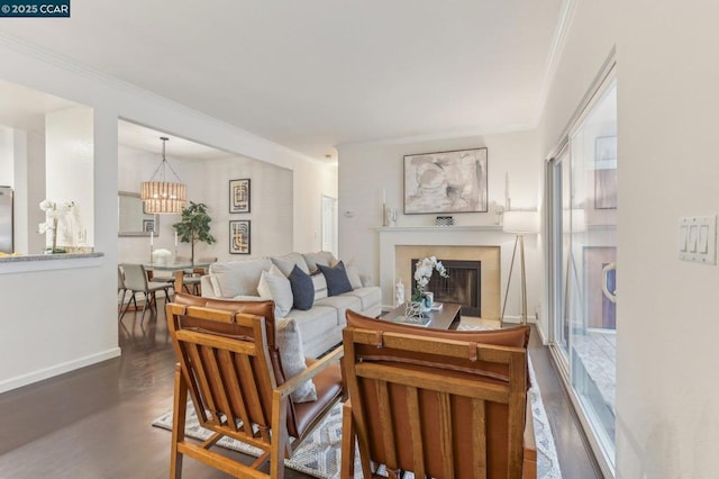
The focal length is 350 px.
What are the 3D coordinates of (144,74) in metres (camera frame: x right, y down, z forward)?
(-2.03, -1.55, 3.32)

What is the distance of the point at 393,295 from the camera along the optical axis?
5453 mm

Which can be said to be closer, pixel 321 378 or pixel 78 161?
pixel 321 378

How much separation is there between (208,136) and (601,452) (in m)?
4.84

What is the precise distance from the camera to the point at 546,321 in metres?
3.81

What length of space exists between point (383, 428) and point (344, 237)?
4752 mm

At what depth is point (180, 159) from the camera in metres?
6.94

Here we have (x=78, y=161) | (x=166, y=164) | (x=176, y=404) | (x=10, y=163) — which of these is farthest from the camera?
(x=166, y=164)

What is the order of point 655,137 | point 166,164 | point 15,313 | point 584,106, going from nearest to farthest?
point 655,137 < point 584,106 < point 15,313 < point 166,164

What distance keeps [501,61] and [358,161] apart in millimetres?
2973

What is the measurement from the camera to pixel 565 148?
9.50 feet

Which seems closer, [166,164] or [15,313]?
[15,313]

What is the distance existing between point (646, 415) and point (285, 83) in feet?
11.9

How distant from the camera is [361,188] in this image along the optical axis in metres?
5.75

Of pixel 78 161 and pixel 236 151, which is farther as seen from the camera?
pixel 236 151

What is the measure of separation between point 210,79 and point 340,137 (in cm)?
237

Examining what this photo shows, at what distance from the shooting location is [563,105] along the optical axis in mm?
2684

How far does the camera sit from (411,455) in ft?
3.86

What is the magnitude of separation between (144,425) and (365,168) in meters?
4.46

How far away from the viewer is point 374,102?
4.06 meters

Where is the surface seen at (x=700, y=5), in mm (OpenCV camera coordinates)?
(862, -592, 893)

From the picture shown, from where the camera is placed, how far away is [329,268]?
14.3ft

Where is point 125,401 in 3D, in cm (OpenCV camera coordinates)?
(-167, 115, 251)
